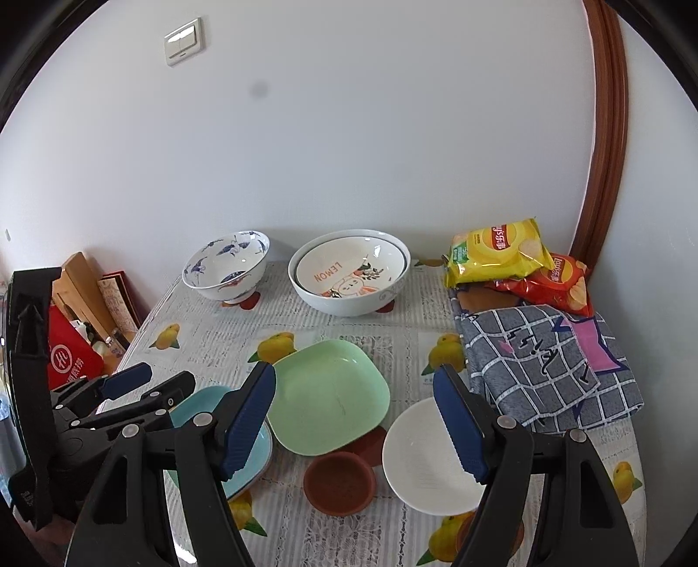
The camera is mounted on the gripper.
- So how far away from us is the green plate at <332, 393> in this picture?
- Approx. 327 mm.
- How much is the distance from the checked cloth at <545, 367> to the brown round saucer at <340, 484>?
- Approx. 288 mm.
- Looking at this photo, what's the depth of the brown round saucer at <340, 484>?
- Approx. 228 mm.
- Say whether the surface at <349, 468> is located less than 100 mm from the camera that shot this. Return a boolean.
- False
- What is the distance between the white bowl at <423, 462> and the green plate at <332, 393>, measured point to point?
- Approx. 145 mm.
